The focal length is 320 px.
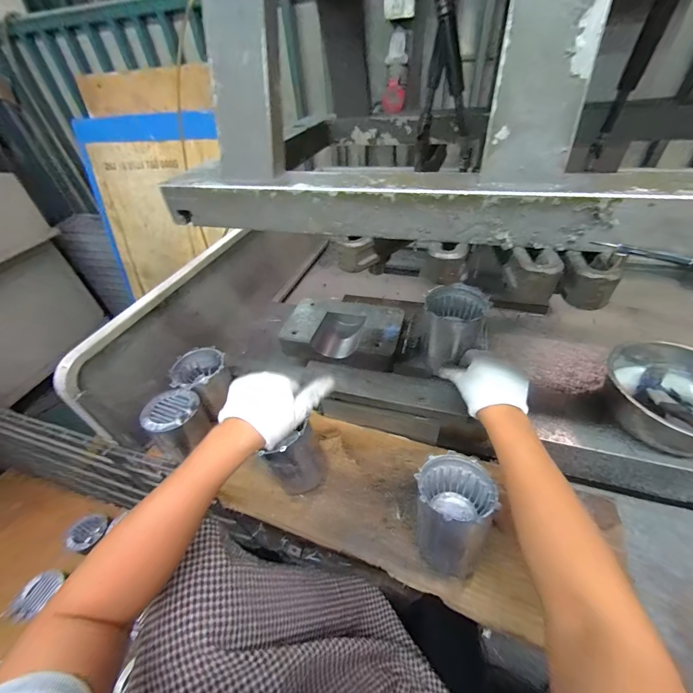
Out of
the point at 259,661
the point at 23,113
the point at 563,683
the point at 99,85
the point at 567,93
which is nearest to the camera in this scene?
the point at 567,93

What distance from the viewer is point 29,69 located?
150.7 centimetres

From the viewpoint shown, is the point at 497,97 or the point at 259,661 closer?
the point at 497,97

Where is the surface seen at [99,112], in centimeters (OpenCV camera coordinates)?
(-110.8, -105.0, 144.9)

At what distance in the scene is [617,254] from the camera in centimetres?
21.8

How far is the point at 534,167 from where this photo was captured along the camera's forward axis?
0.235 metres

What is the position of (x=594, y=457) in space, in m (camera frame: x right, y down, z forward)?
(0.384, 0.171, 0.499)

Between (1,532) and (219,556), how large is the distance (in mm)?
980

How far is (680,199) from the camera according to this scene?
0.671 feet

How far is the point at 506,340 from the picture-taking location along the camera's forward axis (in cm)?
67.3

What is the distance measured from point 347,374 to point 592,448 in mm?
397

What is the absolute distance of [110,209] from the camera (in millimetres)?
1638

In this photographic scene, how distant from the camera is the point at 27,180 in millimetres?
1867

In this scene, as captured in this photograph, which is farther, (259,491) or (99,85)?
(99,85)

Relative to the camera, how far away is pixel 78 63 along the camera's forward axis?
1427mm

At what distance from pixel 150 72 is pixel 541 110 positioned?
1.823 m

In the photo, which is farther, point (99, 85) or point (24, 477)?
point (99, 85)

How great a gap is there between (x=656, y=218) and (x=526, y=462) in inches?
9.61

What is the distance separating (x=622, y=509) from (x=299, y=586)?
1.570ft

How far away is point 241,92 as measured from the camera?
0.280m

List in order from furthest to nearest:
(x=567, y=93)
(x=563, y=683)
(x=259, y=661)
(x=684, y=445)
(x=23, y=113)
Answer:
(x=23, y=113), (x=684, y=445), (x=259, y=661), (x=563, y=683), (x=567, y=93)

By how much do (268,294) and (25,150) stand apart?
200.9 centimetres

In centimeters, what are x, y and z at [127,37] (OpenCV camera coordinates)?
(-86.8, -122.2, 127.8)
